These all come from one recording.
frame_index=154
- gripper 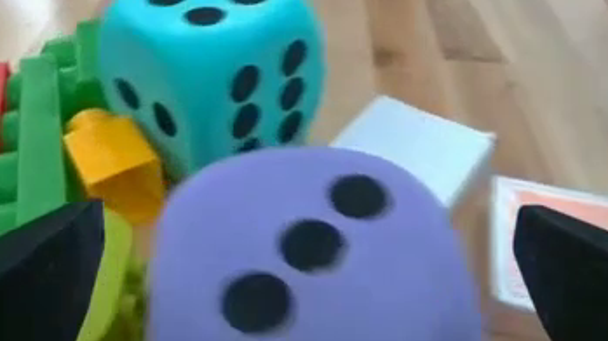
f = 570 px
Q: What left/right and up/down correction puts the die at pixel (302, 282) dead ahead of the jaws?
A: 0 mm to the left and 24 mm down to line up with the die at pixel (302, 282).
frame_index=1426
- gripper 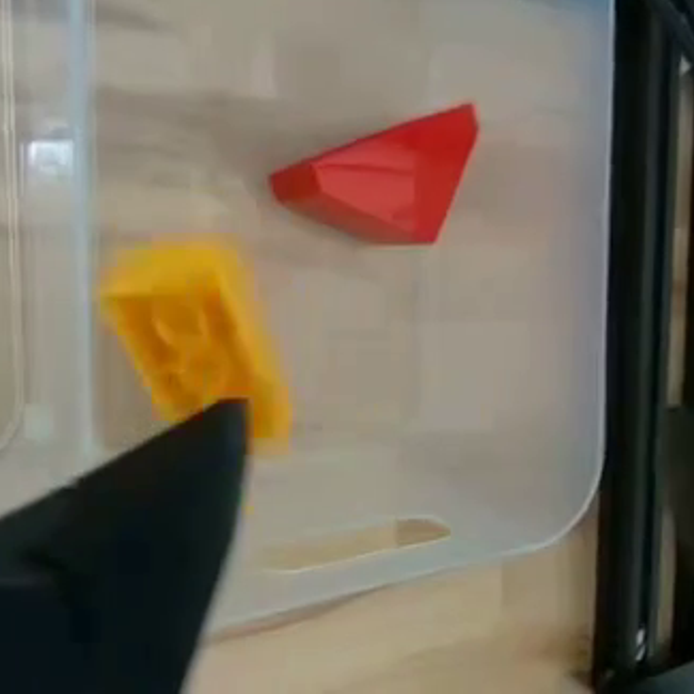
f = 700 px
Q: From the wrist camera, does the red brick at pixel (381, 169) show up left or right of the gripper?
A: Looks like left.
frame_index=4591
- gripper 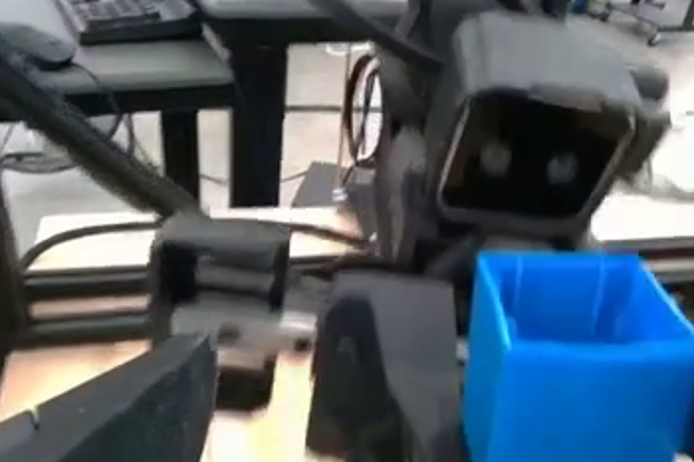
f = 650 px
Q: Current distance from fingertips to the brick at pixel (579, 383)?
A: The brick at pixel (579, 383) is 22 mm away.
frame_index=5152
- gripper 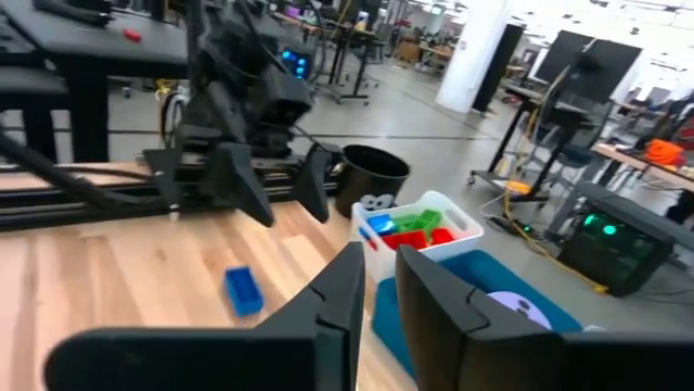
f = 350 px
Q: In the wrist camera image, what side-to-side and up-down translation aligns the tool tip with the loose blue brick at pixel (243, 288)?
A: Translate 148 mm to the left and 219 mm down.
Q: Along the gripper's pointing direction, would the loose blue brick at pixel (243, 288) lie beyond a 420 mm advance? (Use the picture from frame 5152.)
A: no
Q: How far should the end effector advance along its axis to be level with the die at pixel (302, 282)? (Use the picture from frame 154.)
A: 14 mm ahead.
